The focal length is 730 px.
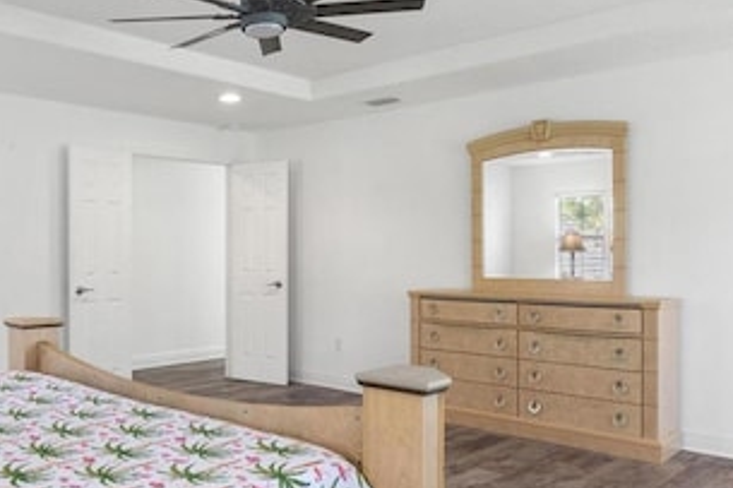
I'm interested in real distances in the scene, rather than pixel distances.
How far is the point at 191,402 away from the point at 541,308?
2.98 m

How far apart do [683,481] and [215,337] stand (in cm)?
521

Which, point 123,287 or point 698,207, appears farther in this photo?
point 123,287

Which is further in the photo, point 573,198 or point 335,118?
point 335,118

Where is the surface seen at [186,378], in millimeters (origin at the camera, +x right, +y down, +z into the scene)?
(-1727, 1278, 6704)

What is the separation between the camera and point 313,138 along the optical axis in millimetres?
6698

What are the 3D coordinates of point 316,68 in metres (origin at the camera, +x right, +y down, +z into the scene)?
(-0.40, -1.27, 5.32)

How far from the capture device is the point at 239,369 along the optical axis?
6802 mm

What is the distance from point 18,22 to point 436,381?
3.15 metres

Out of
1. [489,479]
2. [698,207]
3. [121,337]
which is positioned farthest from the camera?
[121,337]

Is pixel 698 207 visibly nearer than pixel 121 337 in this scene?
Yes

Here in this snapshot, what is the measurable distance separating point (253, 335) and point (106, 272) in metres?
1.61

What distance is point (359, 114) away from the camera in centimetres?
629

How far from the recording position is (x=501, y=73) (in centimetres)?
509

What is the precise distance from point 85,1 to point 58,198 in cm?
219

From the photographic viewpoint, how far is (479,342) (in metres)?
5.24

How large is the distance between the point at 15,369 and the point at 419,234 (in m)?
3.56

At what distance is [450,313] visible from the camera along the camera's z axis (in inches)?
211

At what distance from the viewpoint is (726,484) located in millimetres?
4243

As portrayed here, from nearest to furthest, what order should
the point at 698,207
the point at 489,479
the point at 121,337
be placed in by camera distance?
the point at 489,479, the point at 698,207, the point at 121,337

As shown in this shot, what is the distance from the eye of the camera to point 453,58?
4.99 m

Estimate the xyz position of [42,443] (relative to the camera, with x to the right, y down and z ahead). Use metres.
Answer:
(-0.98, 0.60, 2.05)

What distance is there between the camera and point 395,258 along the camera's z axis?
6192mm
